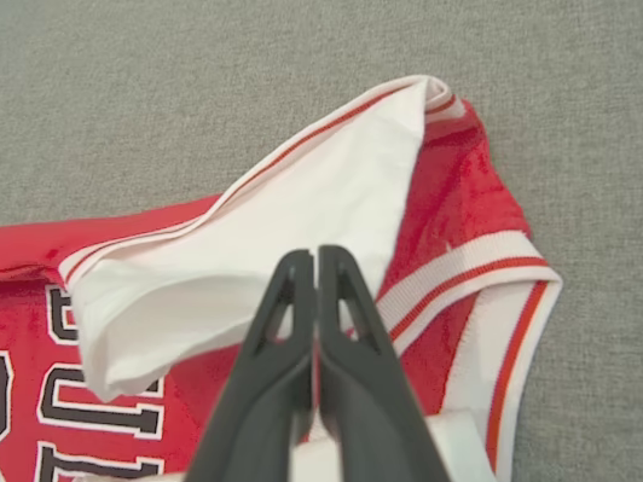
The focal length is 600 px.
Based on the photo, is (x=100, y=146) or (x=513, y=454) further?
(x=100, y=146)

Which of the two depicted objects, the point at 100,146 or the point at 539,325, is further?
the point at 100,146

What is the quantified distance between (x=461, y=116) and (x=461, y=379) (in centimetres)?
8.6

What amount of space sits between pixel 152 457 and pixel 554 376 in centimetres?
13.8

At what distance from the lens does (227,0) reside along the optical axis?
0.964ft

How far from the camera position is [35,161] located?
0.980 feet

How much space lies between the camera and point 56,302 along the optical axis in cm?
25.1

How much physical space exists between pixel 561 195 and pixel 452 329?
0.185 feet

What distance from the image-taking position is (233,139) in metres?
0.252

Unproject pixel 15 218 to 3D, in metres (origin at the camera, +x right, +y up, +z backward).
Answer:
(-0.153, 0.011, -0.289)

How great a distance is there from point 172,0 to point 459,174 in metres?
0.201

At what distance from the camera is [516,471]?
0.562ft

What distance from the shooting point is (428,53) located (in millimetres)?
232

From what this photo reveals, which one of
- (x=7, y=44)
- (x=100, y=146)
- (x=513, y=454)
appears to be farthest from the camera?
(x=7, y=44)

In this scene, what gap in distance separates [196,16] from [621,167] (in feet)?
0.700

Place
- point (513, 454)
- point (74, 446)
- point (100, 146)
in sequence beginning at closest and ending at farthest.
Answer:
1. point (513, 454)
2. point (74, 446)
3. point (100, 146)

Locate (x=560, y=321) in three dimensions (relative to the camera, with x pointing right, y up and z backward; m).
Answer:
(0.070, -0.024, -0.180)

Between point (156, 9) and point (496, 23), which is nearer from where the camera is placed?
point (496, 23)

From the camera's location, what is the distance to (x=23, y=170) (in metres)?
0.301

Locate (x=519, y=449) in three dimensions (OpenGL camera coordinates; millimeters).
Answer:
(56, -59, -173)

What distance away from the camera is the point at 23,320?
256 mm

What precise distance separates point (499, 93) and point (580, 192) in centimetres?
4.7

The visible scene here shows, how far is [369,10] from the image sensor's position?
0.253 meters
